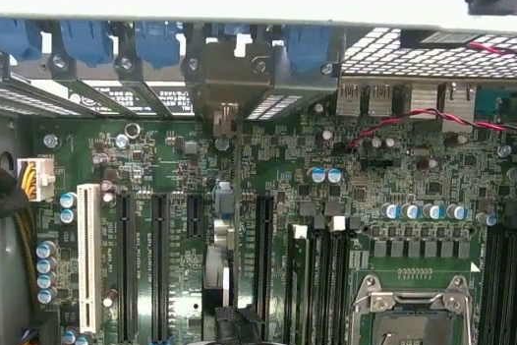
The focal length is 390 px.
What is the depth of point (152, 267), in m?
0.232
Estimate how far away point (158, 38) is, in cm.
10.4
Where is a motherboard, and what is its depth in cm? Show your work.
Location: (348, 235)
Edges: (37, 229), (485, 251)
Apparent size = √((485 - 37)² + (251 - 229)²) = 449 px
Real size ≈ 27.3 cm
Depth = focal length × real size / apparent size = 390 × 27.3 / 449 = 23.7 cm
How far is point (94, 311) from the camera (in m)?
0.221
